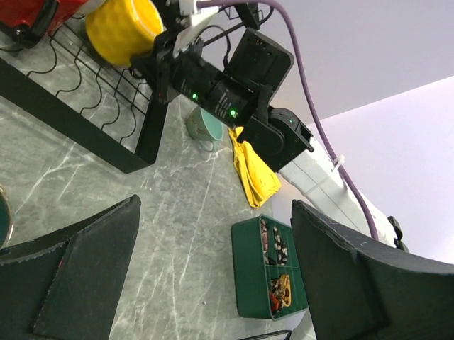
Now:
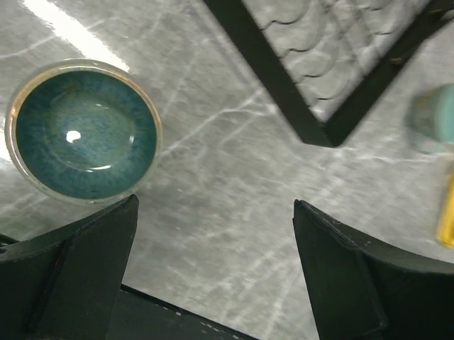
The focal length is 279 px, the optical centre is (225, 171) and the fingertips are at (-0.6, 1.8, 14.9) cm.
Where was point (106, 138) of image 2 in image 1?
out of view
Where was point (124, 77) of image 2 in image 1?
out of view
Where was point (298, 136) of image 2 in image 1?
[120, 171]
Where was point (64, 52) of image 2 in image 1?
out of view
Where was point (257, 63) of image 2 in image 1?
[59, 125]
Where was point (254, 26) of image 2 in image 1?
[48, 96]
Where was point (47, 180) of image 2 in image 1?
out of view
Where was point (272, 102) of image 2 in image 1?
[86, 152]
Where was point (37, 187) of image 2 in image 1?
out of view
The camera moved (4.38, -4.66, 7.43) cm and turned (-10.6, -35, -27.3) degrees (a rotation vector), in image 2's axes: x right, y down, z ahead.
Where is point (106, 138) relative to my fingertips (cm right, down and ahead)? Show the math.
Same point in image 1: out of view, so can't triangulate
Estimated depth ≈ 24.0 cm
Right of the camera ≈ -10.4 cm
Down from the camera ≈ -2.9 cm
Offset = (right, down, depth) - fingertips = (-10.4, -2.9, 24.0) - (-0.6, 1.8, 14.9) = (-9.8, -4.7, 9.1) cm
Between the fingers? no
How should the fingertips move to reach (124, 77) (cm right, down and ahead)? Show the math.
Same point in image 1: out of view, so can't triangulate
Estimated depth ≈ 18.3 cm
Right of the camera ≈ -6.7 cm
Down from the camera ≈ -6.3 cm
Offset = (right, down, depth) - fingertips = (-6.7, -6.3, 18.3) - (-0.6, 1.8, 14.9) = (-6.1, -8.1, 3.4) cm
Between the fingers? no
